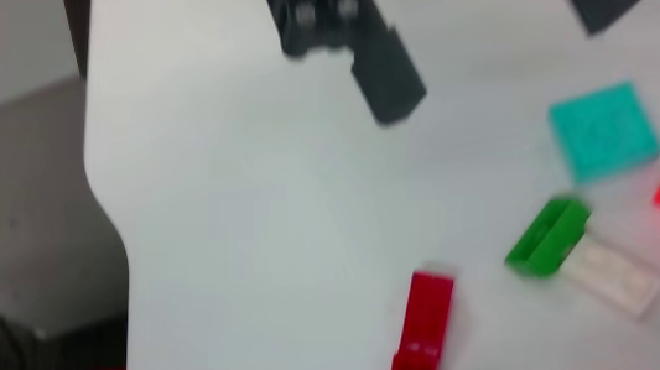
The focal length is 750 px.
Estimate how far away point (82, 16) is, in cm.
70.3
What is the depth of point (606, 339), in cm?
26.7
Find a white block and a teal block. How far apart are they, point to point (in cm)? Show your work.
White block: at (593, 265), depth ~ 26.7 cm
Teal block: at (602, 129), depth ~ 28.1 cm
Difference across the image ~ 5.1 cm
Depth difference = 28.1 - 26.7 = 1.4 cm
Total distance = sqrt(difference across the image**2 + depth difference**2) = sqrt(5.1**2 + 1.4**2) = 5.3 cm
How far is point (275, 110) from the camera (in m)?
0.330
